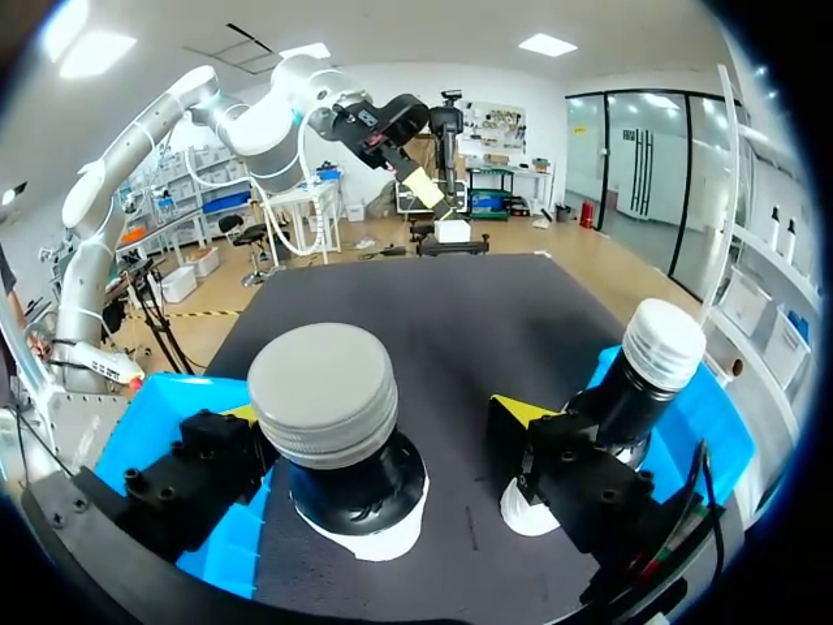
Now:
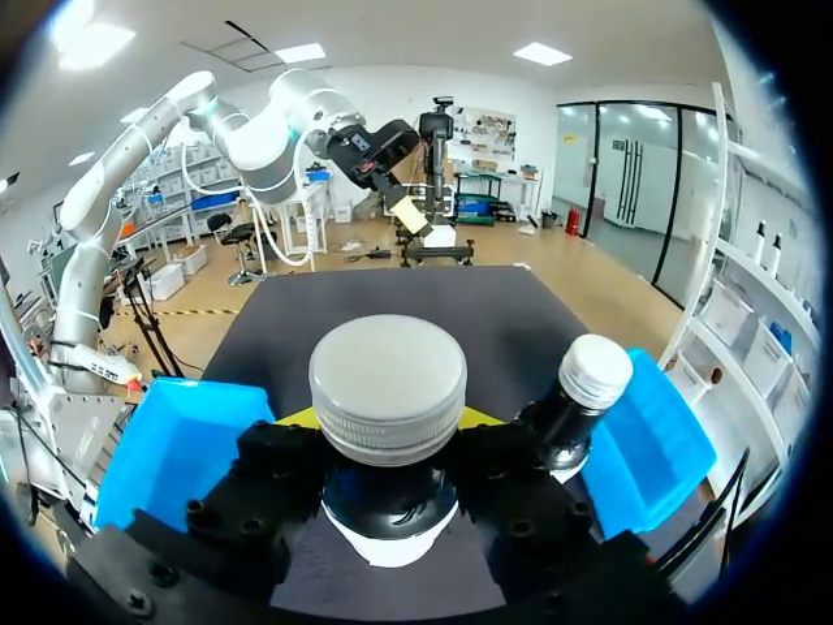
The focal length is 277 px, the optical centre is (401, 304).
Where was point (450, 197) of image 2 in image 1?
[463, 192]
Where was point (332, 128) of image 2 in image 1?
[337, 104]
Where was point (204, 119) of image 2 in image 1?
[207, 112]
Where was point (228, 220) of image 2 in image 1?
[239, 221]
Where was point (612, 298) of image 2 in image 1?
[629, 291]
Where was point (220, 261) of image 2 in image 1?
[233, 262]
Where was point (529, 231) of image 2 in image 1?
[543, 225]
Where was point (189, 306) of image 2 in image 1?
[202, 308]
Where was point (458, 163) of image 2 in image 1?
[470, 158]
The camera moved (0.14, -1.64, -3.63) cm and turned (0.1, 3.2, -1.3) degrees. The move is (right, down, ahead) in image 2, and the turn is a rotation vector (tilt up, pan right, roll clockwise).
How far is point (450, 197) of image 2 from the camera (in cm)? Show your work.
Match in image 1: (463, 192)
Lens distortion: too large to triangulate
Depth ≈ 341.1 cm
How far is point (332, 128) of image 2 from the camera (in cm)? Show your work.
Match in image 1: (337, 104)
Lens distortion: too large to triangulate
Depth ≈ 30.2 cm
